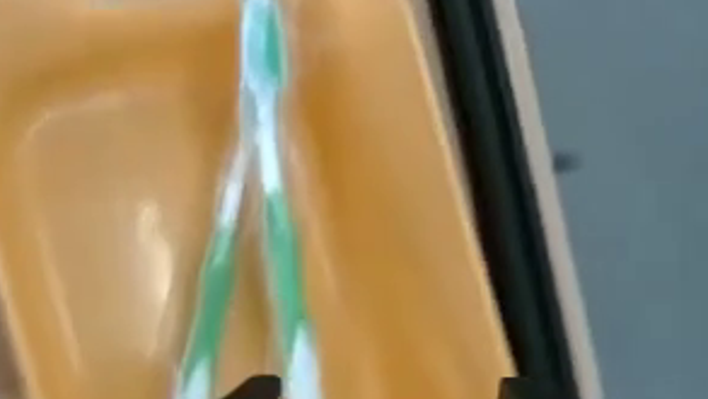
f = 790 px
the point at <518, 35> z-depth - 0.359m.
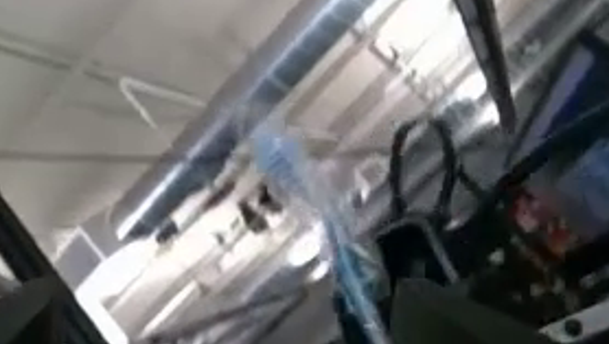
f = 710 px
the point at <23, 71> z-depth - 2.795m.
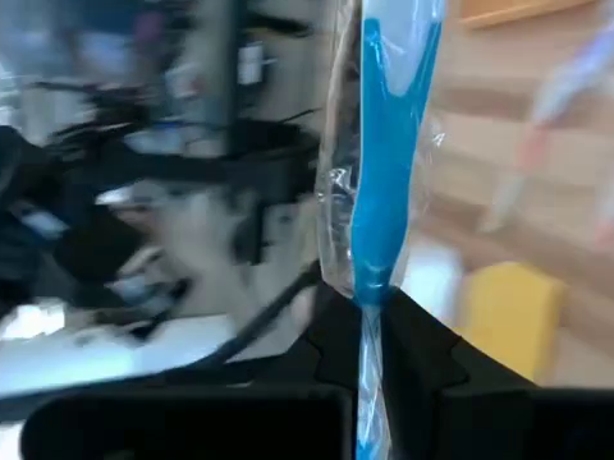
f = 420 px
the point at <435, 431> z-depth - 0.059m.
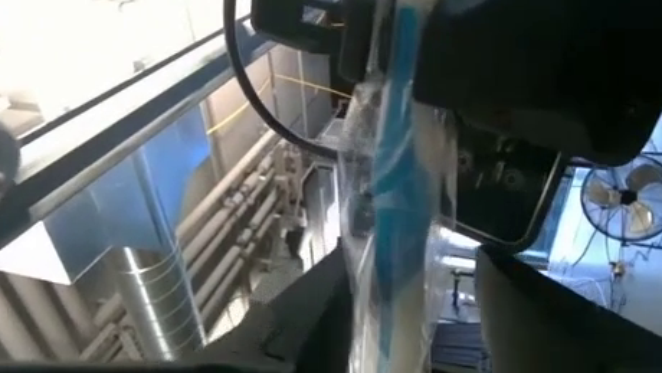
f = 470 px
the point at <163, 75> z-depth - 1.677m.
